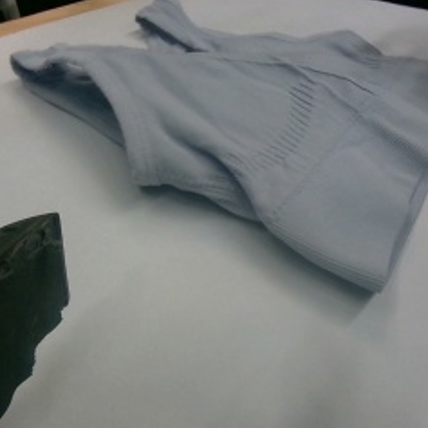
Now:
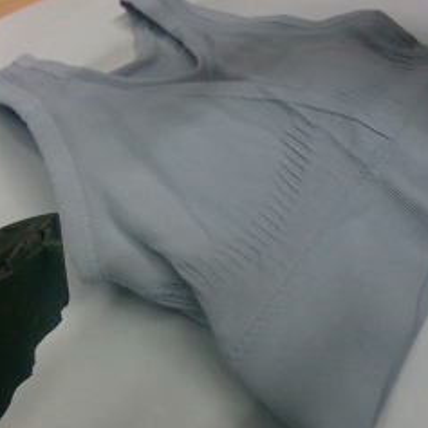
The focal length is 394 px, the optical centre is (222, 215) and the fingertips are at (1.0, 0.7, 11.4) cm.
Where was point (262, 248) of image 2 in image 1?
[285, 156]
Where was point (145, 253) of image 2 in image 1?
[190, 151]
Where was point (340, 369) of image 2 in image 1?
[358, 231]
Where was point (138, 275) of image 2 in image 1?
[186, 167]
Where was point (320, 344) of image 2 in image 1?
[340, 215]
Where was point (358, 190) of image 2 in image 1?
[353, 129]
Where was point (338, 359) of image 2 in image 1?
[355, 225]
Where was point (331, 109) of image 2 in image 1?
[327, 71]
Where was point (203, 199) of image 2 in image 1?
[233, 123]
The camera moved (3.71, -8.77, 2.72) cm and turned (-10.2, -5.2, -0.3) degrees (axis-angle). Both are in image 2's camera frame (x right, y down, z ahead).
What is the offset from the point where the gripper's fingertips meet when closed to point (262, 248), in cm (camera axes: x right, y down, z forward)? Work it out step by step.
In image 1: (285, 156)
Lens distortion: small
Without the rotation = (285, 156) rotated by (10.2, 5.2, 0.3) degrees = (327, 80)
Disparity in y = 80 − 248 = -168 px
Pixels from centre = 80 − 215 = -135 px
Depth = (focal length × move down − pixels from centre × move ahead) ÷ disparity = (394 × (-8.77) − (-135) × 2.72) ÷ (-168) = (-3455.38 − (-367.2)) ÷ (-168) = -3088.18 ÷ (-168) = 18.4 cm
Right of the camera = (x − centre x) × depth ÷ focal length = (262 − 222) × 18.4 ÷ 394 = 1.9 cm
Down from the camera = (y − centre y) × depth ÷ focal length = (248 − 215) × 18.4 ÷ 394 = 1.5 cm
Offset = (right, down, depth) − fingertips = (1.9, 1.5, 18.4) − (1.0, 0.7, 11.4) = (0.9, 0.8, 7.0) cm
If I closed now, would that point be between the fingertips? no
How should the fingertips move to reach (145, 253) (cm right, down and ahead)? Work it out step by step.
In image 1: (190, 151)
Lens distortion: small
Without the rotation = (190, 151) rotated by (10.2, 5.2, 0.3) degrees = (226, 76)
Disparity in y = 76 − 253 = -177 px
Pixels from centre = 76 − 215 = -139 px
Depth = (focal length × move down − pixels from centre × move ahead) ÷ disparity = (394 × (-8.77) − (-139) × 2.72) ÷ (-177) = (-3455.38 − (-378.08)) ÷ (-177) = -3077.3 ÷ (-177) = 17.4 cm
Right of the camera = (x − centre x) × depth ÷ focal length = (145 − 222) × 17.4 ÷ 394 = -3.4 cm
Down from the camera = (y − centre y) × depth ÷ focal length = (253 − 215) × 17.4 ÷ 394 = 1.7 cm
Offset = (right, down, depth) − fingertips = (-3.4, 1.7, 17.4) − (1.0, 0.7, 11.4) = (-4.4, 1.0, 6.0) cm
If I closed now, would that point be between the fingertips? no
